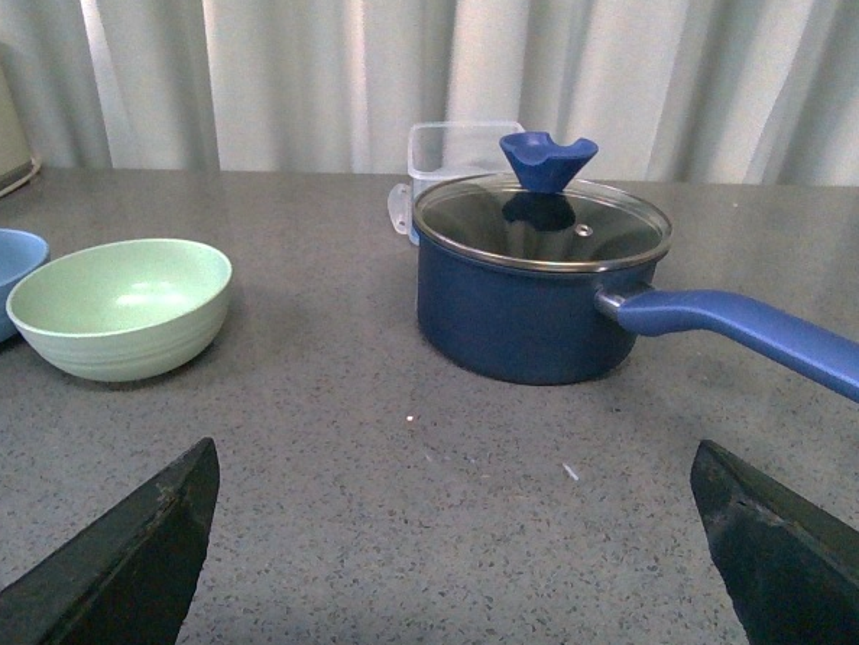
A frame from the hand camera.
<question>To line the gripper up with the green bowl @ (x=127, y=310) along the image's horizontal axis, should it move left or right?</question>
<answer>left</answer>
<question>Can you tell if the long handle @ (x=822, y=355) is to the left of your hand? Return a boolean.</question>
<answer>false</answer>
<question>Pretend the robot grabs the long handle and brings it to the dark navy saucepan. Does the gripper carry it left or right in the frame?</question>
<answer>left</answer>
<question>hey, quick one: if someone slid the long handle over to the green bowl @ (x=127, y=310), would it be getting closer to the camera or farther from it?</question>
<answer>farther</answer>
